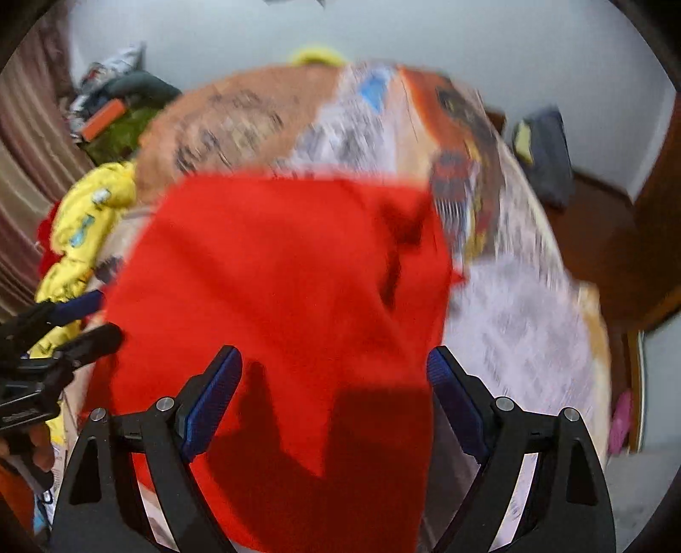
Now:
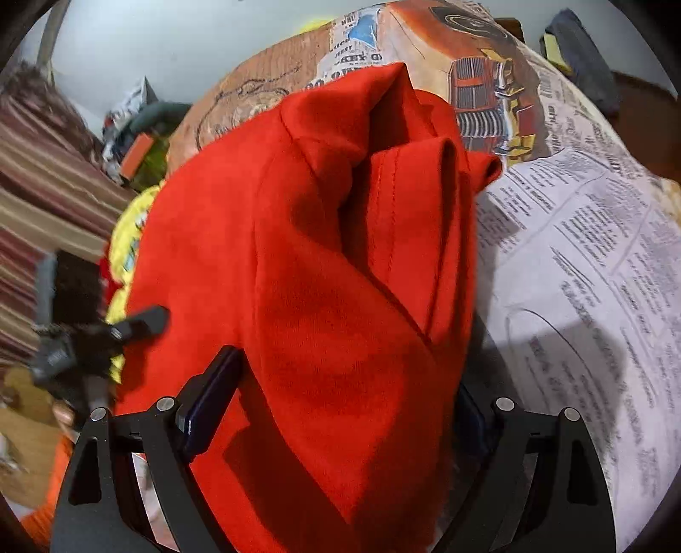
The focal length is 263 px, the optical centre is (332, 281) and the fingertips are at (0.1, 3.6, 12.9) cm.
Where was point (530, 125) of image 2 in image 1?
[485, 226]
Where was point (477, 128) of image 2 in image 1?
[443, 217]
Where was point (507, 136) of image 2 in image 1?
[465, 231]
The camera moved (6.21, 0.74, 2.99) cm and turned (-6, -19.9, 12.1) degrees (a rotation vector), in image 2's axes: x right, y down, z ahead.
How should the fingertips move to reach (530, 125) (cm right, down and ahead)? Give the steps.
In image 1: (485, 226)
Lens distortion: too large to triangulate
Depth by eye ≈ 15.8 cm
Right of the camera ≈ 18.5 cm
Down from the camera ≈ -14.5 cm
Offset = (right, down, depth) - fingertips = (18.5, -14.5, 15.8) - (0.1, 3.6, 12.9) = (18.4, -18.1, 2.9) cm
Would closing now pinch that exact spot? no
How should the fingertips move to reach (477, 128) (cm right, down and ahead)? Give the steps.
In image 1: (443, 217)
Lens distortion: too large to triangulate
Depth by eye ≈ 18.3 cm
Right of the camera ≈ 13.3 cm
Down from the camera ≈ -14.0 cm
Offset = (right, down, depth) - fingertips = (13.3, -14.0, 18.3) - (0.1, 3.6, 12.9) = (13.2, -17.6, 5.4) cm
Would closing now pinch that exact spot? no
